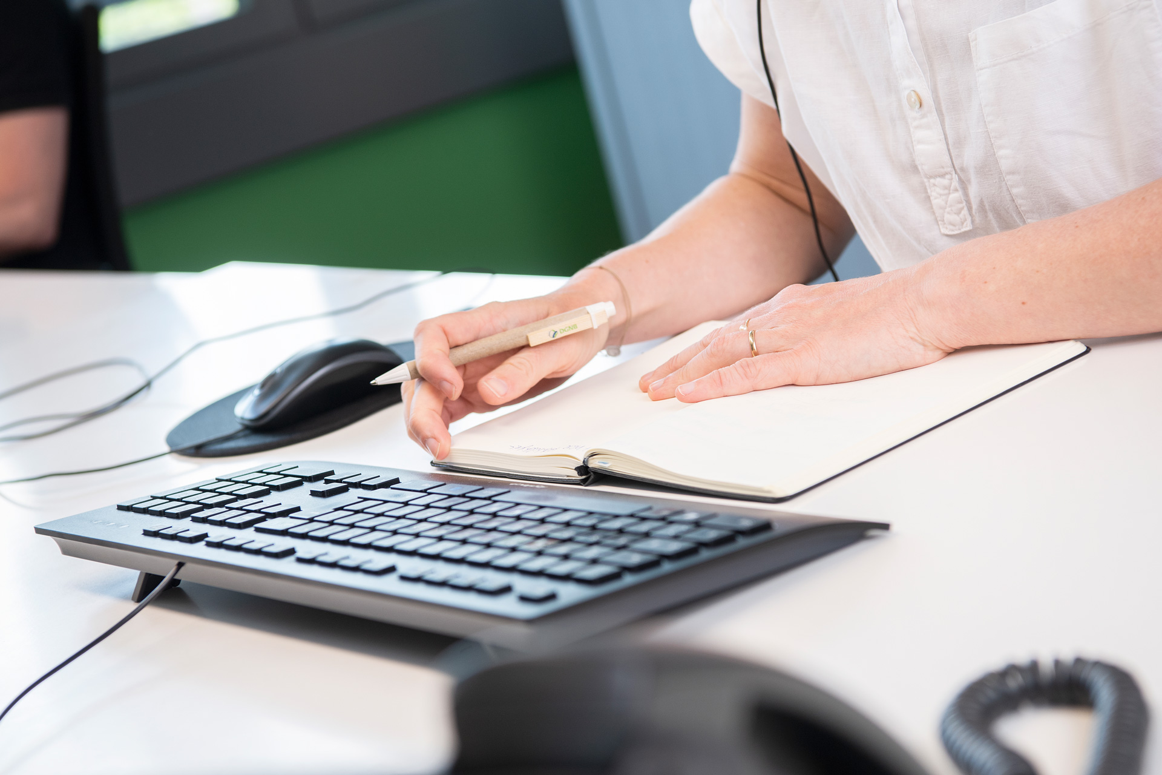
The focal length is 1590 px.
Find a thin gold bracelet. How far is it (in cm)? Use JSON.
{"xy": [627, 312], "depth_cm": 93.2}
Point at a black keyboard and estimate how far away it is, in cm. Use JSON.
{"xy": [449, 548], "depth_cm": 63.9}
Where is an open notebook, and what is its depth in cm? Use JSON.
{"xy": [739, 425], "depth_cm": 73.4}
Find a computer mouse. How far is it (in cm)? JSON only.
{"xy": [315, 382], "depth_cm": 93.8}
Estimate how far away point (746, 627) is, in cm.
58.8
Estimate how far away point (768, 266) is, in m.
1.013
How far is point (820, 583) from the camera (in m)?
0.604
